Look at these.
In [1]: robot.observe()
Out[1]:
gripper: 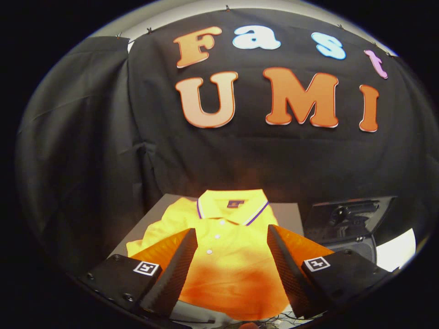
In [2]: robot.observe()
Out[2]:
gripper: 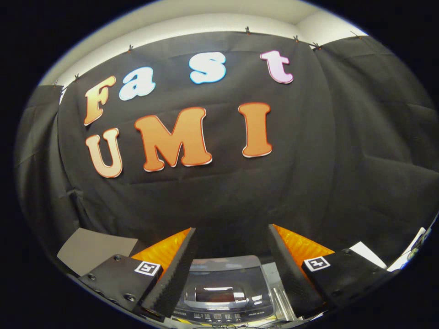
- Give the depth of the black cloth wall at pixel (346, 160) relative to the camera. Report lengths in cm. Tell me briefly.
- Looks like 74.7 cm.
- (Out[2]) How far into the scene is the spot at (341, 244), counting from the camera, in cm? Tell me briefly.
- Its depth is about 74.8 cm.
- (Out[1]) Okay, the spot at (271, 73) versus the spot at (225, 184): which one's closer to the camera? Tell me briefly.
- Pretty sure it's the spot at (271, 73).
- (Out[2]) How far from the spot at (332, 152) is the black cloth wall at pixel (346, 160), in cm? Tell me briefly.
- My estimate is 13.4 cm.
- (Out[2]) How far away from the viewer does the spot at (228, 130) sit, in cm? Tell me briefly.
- The spot at (228, 130) sits about 75.1 cm away.
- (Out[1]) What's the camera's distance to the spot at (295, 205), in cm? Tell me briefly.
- The camera is 33.3 cm from the spot at (295, 205).
